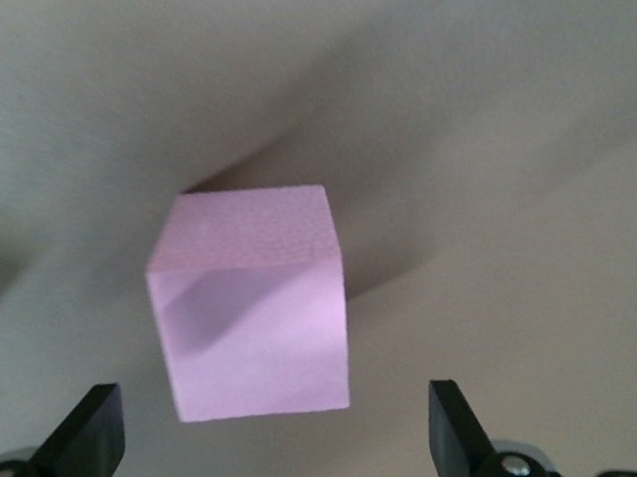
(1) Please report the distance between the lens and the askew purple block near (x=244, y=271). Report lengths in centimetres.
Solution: Estimated at 14.9 centimetres.
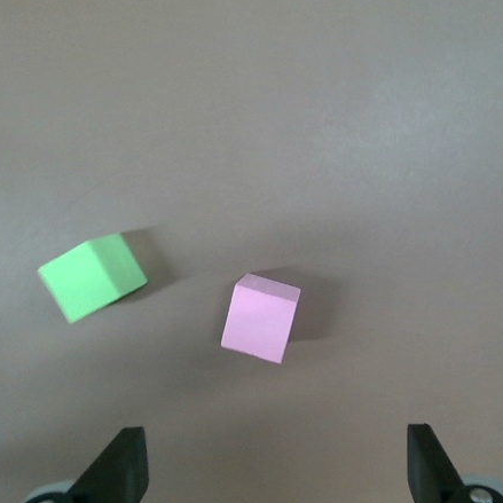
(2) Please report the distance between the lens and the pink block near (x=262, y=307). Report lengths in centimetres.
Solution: Estimated at 40.6 centimetres.
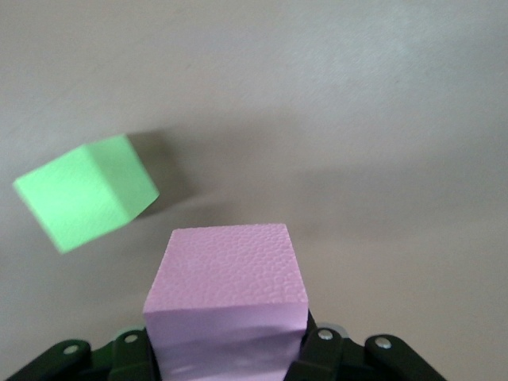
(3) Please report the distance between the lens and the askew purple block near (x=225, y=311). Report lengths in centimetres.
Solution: Estimated at 10.4 centimetres.
